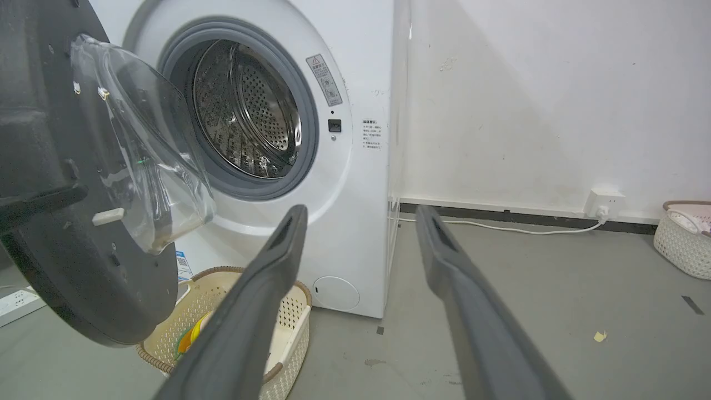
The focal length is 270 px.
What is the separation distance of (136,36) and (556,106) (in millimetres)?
1067

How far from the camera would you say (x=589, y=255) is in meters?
0.837

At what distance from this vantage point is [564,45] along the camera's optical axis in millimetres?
739

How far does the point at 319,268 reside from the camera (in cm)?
60.6

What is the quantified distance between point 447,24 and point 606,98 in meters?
0.515

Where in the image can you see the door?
[55,167]

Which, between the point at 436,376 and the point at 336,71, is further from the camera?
the point at 436,376

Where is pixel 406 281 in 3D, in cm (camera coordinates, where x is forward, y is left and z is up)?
(78.6, -15.3, -25.0)

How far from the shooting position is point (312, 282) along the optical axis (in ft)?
2.081

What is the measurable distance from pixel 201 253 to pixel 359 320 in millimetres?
431

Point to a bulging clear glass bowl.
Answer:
[150, 161]

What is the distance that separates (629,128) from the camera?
79.0 centimetres

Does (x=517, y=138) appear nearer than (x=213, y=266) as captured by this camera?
No

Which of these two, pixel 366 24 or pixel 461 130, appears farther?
pixel 461 130

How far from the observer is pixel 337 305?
65.2 centimetres

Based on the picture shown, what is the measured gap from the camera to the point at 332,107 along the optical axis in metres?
0.453

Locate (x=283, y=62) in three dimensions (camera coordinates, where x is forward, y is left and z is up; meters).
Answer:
(0.436, 0.113, 0.214)

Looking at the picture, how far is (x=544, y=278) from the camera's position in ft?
2.516

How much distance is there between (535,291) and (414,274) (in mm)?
328
